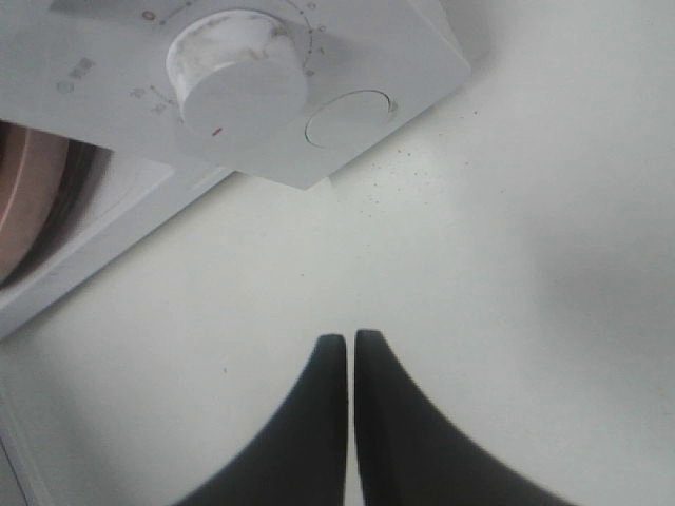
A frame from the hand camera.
Compare the depth of the round button at <348, 117> and the spot at pixel <413, 465>; which is closer to the camera?
The spot at pixel <413, 465>
Tell which is farther away: the spot at pixel <244, 123> or the spot at pixel <551, 343>.
The spot at pixel <551, 343>
Let me check the distance from the spot at pixel <551, 343> to the round button at <348, 117>.
Approx. 10.9 cm
Work out how far the spot at pixel <465, 381> is from the camera's viewpoint.
Approx. 20.4 cm
Depth to the spot at pixel <469, 323>, please.
Approx. 20.7 cm
Give me the range from the camera to the spot at pixel <482, 82>.
Approx. 22.0 cm
What is the true 3D distance from the spot at pixel <413, 465> to the spot at pixel <345, 336>?
Approx. 16.5 cm
